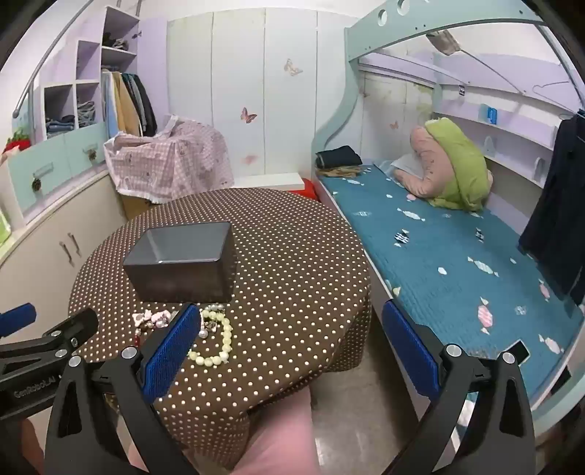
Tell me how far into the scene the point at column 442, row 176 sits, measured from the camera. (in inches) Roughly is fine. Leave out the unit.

44

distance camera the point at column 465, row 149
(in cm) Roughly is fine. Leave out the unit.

103

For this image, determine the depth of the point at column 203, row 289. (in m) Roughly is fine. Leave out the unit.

0.26

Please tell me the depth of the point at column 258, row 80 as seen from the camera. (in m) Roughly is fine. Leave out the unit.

1.39

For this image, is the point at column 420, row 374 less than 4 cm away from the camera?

No.

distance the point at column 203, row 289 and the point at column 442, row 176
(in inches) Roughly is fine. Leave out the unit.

56

